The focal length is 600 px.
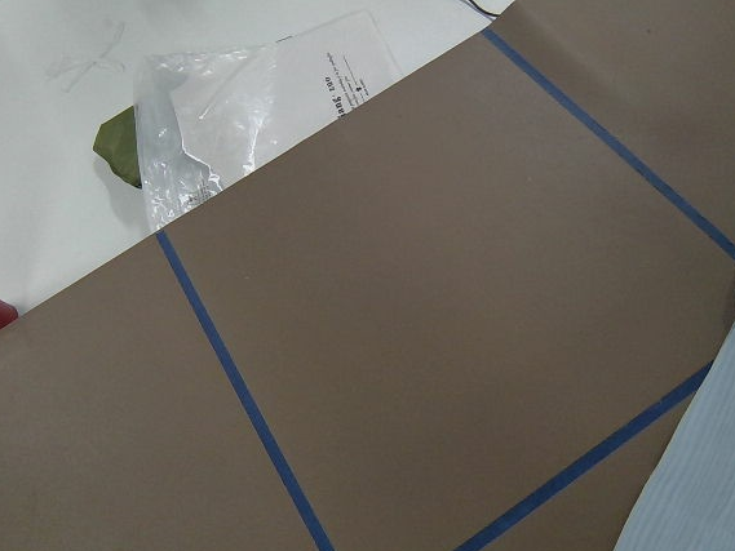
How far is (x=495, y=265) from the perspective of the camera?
52.1 centimetres

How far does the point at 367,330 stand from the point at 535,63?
12.85 inches

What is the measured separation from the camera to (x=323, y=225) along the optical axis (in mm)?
571

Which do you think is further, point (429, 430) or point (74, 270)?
point (74, 270)

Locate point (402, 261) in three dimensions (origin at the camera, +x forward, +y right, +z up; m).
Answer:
(0.540, 0.031, 0.013)

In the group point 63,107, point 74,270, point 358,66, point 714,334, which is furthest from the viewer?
point 63,107

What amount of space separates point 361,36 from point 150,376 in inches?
20.81

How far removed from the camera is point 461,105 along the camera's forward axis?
60.2 centimetres

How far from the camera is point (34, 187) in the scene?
79.2 centimetres

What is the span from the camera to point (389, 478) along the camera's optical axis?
1.518ft

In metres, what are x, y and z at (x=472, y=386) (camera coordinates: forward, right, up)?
(0.480, 0.084, -0.089)

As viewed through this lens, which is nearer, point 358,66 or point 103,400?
point 103,400

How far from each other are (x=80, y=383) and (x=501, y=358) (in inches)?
14.69

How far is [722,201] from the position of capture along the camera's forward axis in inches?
19.91

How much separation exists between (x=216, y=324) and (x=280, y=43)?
0.47 metres

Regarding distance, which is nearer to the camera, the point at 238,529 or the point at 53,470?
the point at 238,529

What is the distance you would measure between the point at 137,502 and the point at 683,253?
492mm

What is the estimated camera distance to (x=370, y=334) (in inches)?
20.29

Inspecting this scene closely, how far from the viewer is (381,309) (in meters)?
0.52

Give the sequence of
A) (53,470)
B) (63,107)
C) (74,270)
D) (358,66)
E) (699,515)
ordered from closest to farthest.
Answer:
(699,515) → (53,470) → (74,270) → (358,66) → (63,107)

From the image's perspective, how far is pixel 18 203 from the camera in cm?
78.6

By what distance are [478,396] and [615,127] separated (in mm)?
288

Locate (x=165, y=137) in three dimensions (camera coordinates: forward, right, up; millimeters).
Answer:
(765, -255, 175)
